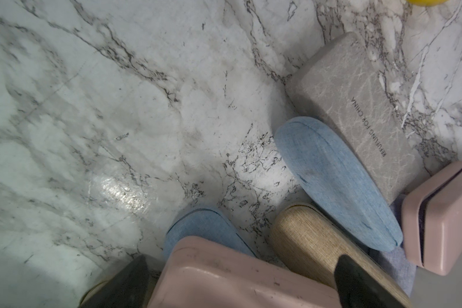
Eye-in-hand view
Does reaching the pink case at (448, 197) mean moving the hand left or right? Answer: Right.
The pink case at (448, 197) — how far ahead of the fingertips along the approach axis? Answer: 0.084 m.
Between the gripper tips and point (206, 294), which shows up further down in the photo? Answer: Point (206, 294).
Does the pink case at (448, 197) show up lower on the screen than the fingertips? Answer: No.
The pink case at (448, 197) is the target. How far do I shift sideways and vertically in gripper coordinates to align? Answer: Right by 0.198 m; down by 0.028 m.
